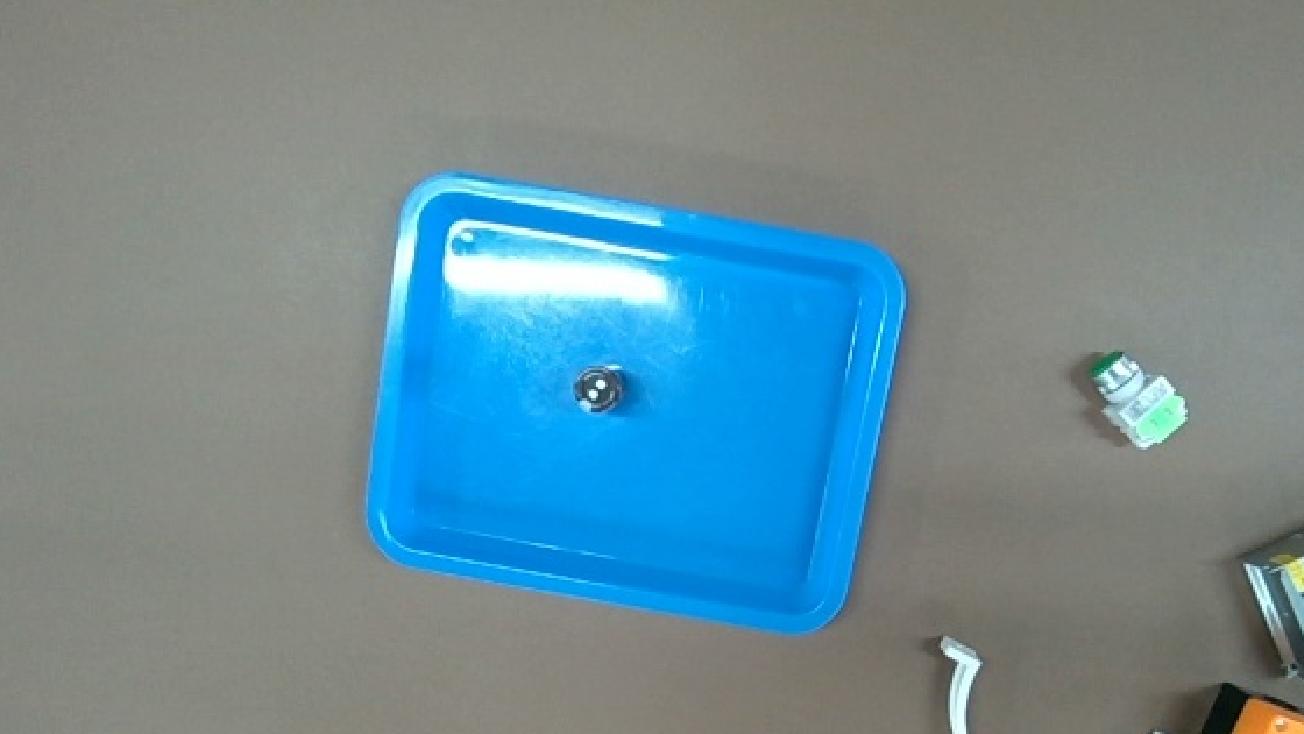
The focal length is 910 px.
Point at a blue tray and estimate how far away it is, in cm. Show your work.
Location: (706, 499)
Edge pixels: (386, 361), (877, 446)
Apparent span = √((877 - 386)² + (446 - 361)²) = 498 px
Physical span ≈ 33.2 cm
Distance = focal length × physical span / apparent span = 910 × 33.2 / 498 = 60.7 cm
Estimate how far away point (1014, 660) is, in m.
0.65
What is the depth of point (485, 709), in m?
0.66
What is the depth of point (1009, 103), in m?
0.59
